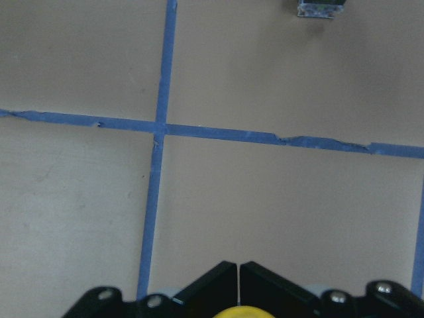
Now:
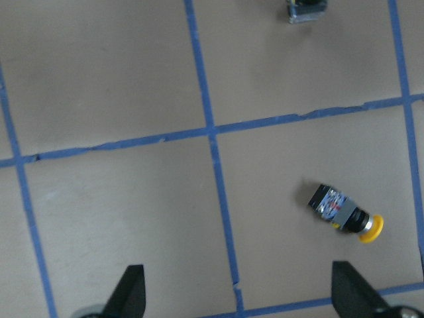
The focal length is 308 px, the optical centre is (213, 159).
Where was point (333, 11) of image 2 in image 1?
[356, 13]
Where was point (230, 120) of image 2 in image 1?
[187, 121]
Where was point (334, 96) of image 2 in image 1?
[332, 124]
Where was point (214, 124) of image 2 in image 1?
[166, 121]
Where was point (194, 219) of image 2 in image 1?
[109, 236]
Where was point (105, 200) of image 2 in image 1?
[10, 180]
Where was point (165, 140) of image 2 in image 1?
[100, 125]
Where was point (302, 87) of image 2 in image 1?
[291, 102]
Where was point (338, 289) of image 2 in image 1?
on the gripper
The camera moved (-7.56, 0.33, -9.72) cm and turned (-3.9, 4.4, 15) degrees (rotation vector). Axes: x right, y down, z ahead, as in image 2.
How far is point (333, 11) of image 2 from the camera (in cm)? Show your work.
Match in image 1: (356, 13)
Lens distortion: small
Without the rotation = (356, 13) rotated by (3.9, -4.4, -15) degrees = (288, -39)
Shift in y = -39 - 11 = -50 px
Pixels from centre = -39 - 159 = -198 px
Depth = (focal length * move down - pixels from centre * move ahead) / shift = (308 * 0.33 - (-198) * (-9.72)) / (-50) = (101.64 - 1924.56) / (-50) = -1822.92 / (-50) = 36.5 cm
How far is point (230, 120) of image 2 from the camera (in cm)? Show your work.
Match in image 1: (187, 121)
Lens distortion: small
Without the rotation = (187, 121) rotated by (3.9, -4.4, -15) degrees = (151, 111)
Shift in x = 151 - 230 = -79 px
Pixels from centre = 151 - 213 = -62 px
Depth = (focal length * move right - pixels from centre * move ahead) / shift = (308 * (-7.56) - (-62) * (-9.72)) / (-79) = (-2328.48 - 602.64) / (-79) = -2931.12 / (-79) = 37.1 cm
